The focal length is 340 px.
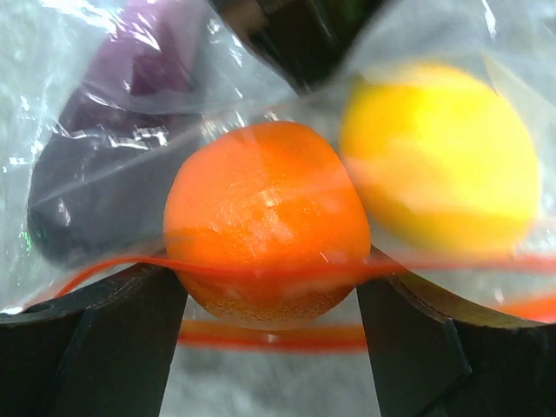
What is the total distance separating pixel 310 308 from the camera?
10.9 cm

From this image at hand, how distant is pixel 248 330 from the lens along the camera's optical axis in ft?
0.537

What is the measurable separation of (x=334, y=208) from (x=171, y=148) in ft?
0.328

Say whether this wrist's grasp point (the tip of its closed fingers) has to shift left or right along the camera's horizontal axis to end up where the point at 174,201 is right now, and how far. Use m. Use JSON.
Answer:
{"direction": "left", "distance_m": 0.031}

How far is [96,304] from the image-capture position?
0.079 meters

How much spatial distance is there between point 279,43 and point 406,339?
0.104m

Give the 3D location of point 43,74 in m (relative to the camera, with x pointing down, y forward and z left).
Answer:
(-0.068, 0.173, 0.124)

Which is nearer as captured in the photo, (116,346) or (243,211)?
(116,346)

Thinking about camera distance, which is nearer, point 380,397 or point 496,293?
point 380,397

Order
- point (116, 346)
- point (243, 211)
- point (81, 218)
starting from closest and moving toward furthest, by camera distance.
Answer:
point (116, 346) < point (243, 211) < point (81, 218)

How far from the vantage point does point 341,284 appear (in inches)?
4.22

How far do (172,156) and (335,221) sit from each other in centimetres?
10.0

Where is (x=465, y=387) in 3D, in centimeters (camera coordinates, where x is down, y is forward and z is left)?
(3.3, 6.1, -3.3)

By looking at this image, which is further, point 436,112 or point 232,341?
point 232,341

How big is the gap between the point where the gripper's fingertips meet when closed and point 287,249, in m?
0.049

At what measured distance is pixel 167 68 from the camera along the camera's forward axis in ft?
0.571

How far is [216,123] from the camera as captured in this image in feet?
0.568

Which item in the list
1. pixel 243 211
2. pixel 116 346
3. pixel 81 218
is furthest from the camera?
pixel 81 218

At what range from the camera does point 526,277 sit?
169mm

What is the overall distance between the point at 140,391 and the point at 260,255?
0.167ft

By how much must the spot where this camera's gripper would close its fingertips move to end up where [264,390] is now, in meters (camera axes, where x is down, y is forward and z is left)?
(0.069, 0.012, 0.004)

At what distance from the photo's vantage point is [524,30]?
0.596ft

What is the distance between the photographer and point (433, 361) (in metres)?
0.069

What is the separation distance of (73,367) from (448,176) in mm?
120

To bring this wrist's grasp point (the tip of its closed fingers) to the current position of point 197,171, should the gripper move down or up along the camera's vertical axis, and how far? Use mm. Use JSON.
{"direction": "up", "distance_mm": 30}

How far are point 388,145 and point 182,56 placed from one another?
118mm

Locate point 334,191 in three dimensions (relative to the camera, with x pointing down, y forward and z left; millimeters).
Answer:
(-5, 109, -16)
